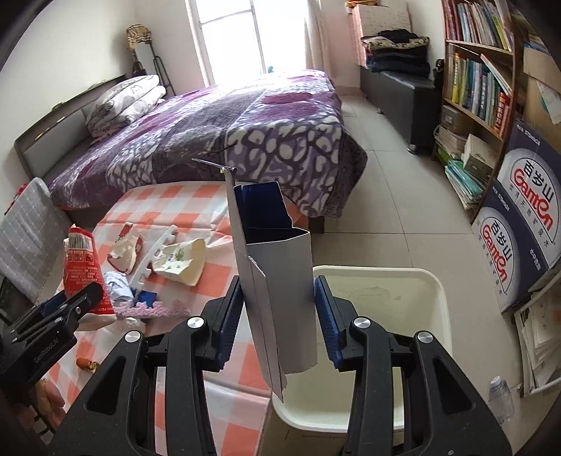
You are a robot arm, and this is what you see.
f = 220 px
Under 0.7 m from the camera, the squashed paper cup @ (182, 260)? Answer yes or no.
yes
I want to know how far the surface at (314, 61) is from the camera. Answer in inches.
Maybe 67 in.
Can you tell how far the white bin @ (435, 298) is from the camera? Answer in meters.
Roughly 0.25 m from the viewpoint.
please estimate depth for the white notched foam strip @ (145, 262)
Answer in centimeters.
That's 32 cm.
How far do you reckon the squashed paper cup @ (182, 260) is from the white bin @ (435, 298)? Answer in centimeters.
Around 39 cm, point to point.
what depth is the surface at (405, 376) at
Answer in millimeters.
Maybe 58 mm.
